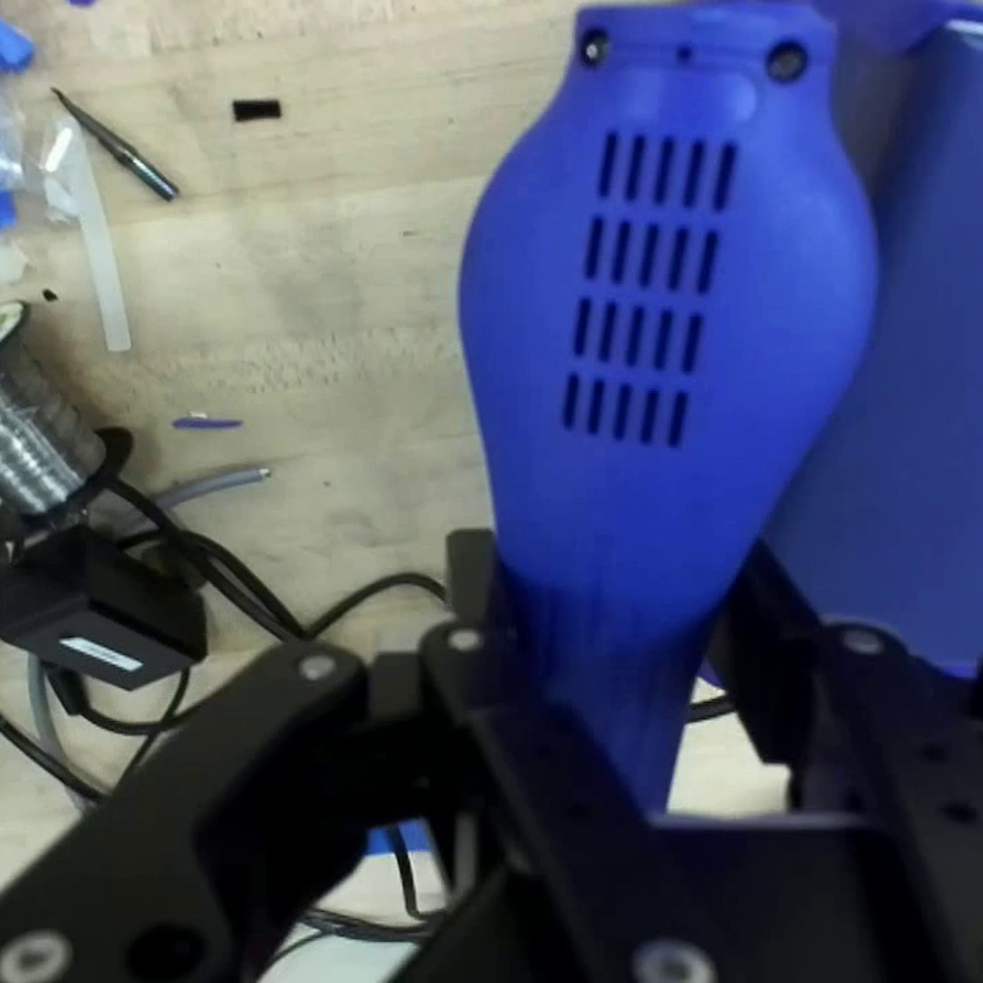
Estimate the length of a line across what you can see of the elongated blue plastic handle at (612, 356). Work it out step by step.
Real size ≈ 5.3 cm
Edge pixels: (460, 290), (810, 443)
Apparent size = √((810 − 460)² + (443 − 290)²) = 382 px
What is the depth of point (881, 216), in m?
0.175
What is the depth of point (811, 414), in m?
0.134
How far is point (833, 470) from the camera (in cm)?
20.2
